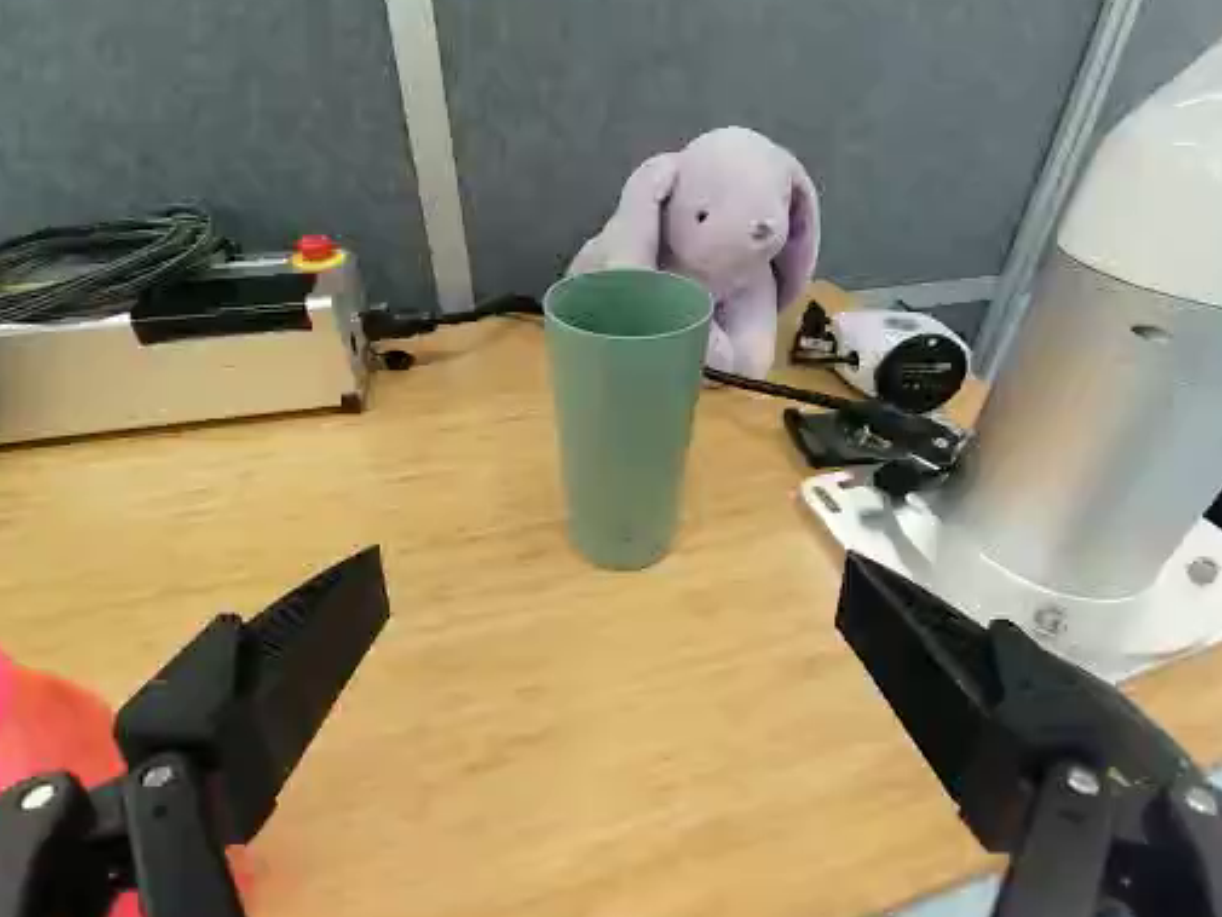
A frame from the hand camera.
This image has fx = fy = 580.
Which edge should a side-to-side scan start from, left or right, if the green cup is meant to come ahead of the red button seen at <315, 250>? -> right
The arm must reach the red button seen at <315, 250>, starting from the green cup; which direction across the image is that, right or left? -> left
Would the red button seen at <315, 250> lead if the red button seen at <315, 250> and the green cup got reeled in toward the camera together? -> no
